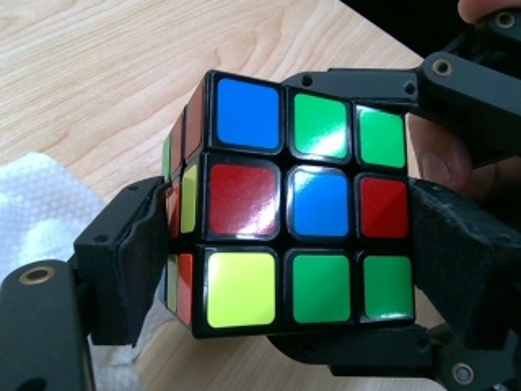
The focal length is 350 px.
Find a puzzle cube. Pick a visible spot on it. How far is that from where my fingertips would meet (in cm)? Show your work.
Where the fingertips would meet: pixel (276, 201), depth ≈ 11.2 cm
Puzzle cube: pixel (285, 158), depth ≈ 8.1 cm
Ahead = object depth - fingertip depth = 8.1 - 11.2 = -3.1 cm
Right of the fingertips ≈ -0.1 cm
Down from the fingertips ≈ -1.0 cm
Total distance = √(ahead² + right² + down²) = √((-3.1)² + (-0.1)² + (-1.0)²) = 3.3 cm
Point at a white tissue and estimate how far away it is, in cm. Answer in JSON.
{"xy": [26, 209], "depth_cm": 16.1}
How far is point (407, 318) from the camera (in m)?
0.09
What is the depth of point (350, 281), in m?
0.09
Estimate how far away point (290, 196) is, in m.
0.09
